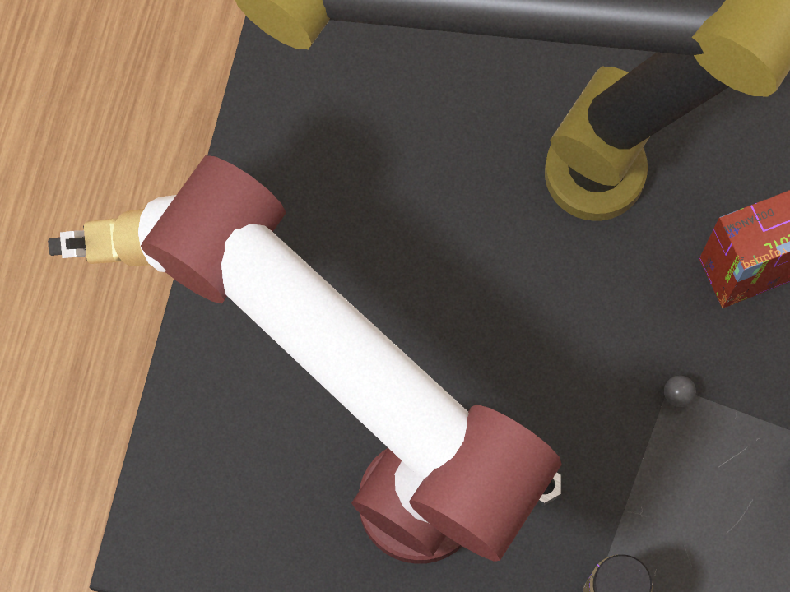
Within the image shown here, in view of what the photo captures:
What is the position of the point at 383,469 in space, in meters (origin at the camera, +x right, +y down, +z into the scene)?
(-0.012, 0.191, 2.224)

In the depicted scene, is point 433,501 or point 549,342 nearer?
point 433,501

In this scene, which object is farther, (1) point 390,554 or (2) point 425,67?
(2) point 425,67

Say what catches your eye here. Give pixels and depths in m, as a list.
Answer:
- ball [680,390]: 2.358 m

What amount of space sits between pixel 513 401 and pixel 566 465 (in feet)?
0.32

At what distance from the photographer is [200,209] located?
210.1 centimetres

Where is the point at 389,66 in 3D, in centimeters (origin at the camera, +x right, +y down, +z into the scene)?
(-0.7, -28.5, 251.3)

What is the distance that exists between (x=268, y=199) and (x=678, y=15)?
1.613 feet

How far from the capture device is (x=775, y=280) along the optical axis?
2.40 metres

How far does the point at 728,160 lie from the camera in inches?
97.59

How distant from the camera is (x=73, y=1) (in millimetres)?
3368

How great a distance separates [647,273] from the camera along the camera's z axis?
243.8 cm

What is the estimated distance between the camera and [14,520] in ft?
10.24

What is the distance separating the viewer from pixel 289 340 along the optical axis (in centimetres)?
207.6

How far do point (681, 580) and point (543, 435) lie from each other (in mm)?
231

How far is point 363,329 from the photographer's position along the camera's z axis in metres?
2.06

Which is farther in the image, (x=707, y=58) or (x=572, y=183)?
(x=572, y=183)

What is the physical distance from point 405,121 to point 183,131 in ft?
2.91
